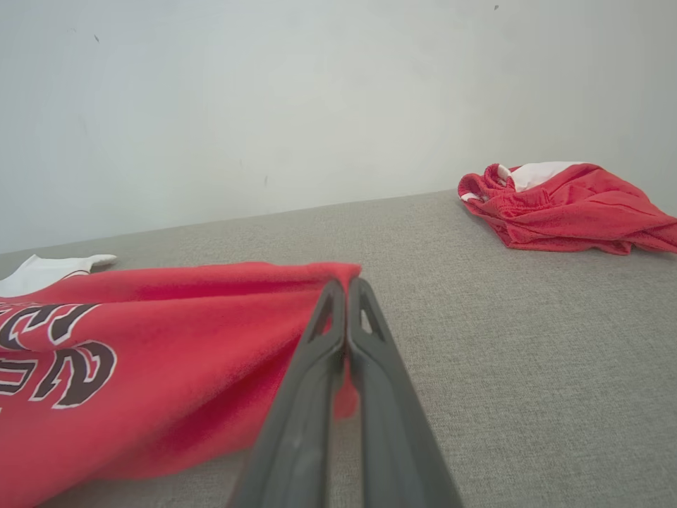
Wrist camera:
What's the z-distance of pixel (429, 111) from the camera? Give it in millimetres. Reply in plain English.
The range from the camera to pixel (429, 111) is 558 mm.

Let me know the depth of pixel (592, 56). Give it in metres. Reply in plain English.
Pixel (592, 56) has a depth from the camera of 0.508 m.

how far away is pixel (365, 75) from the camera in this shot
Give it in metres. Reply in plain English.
Pixel (365, 75) lies at roughly 0.540 m from the camera.

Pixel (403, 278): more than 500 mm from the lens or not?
No.

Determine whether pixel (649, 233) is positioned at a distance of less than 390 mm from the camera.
Yes.

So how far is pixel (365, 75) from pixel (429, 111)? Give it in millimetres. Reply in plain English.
distance from pixel (365, 75) to pixel (429, 111) is roughly 114 mm

